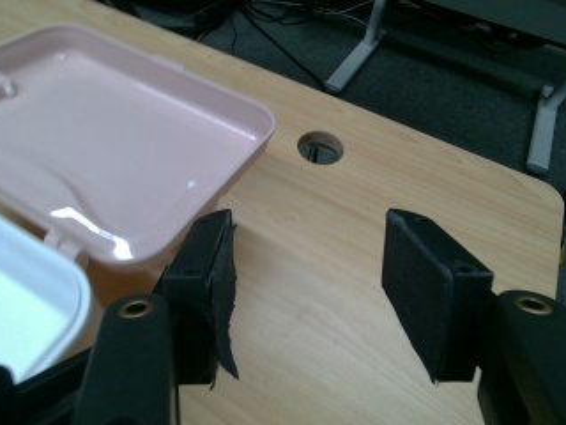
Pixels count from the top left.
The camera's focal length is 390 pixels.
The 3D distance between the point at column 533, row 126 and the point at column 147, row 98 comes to 153.0 cm.
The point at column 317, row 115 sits 43.8 cm from the camera.
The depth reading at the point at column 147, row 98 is 30.8 cm.
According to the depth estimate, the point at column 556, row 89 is 142.7 cm from the camera.
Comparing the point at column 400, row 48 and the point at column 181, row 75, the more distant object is the point at column 400, row 48.
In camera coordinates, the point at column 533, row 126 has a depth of 141.8 cm.
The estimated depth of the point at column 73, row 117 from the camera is 28.4 cm.
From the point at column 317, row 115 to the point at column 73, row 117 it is 25.3 cm.
